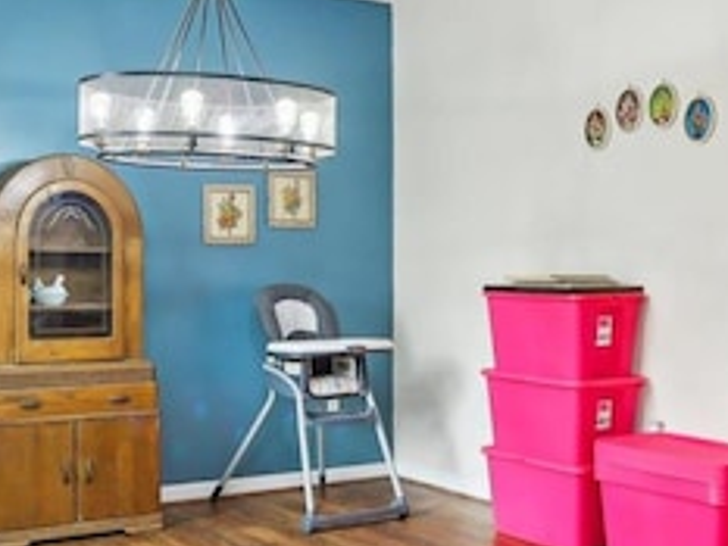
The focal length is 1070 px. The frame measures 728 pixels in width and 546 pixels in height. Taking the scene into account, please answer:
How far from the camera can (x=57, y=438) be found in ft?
14.4

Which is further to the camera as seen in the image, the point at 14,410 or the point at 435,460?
the point at 435,460

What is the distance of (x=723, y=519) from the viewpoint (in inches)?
155

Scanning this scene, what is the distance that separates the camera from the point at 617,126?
16.1 feet

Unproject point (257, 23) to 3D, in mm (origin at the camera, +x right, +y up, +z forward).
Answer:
(-568, 1311, 5574)

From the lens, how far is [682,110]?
15.2 feet

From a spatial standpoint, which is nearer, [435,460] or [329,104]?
[329,104]

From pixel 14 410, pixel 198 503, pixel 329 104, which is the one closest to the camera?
pixel 329 104

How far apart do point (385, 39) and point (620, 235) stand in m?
1.95

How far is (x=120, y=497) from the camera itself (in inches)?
180

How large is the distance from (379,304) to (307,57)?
1427 mm

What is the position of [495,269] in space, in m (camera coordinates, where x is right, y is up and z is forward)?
(0.63, 0.02, 5.48)

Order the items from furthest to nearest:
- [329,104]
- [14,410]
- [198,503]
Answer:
[198,503] > [14,410] > [329,104]

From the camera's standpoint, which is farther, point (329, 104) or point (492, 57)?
point (492, 57)

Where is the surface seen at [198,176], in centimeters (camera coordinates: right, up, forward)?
(-85, 49, 535)

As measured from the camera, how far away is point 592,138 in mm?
5002

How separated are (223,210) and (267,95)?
83.2 inches

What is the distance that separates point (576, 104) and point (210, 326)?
81.0 inches

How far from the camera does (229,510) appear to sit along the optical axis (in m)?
5.15

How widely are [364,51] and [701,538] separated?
319 centimetres

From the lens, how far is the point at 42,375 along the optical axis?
439 cm

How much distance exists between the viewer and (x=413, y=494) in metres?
5.62

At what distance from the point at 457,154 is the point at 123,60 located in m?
1.80
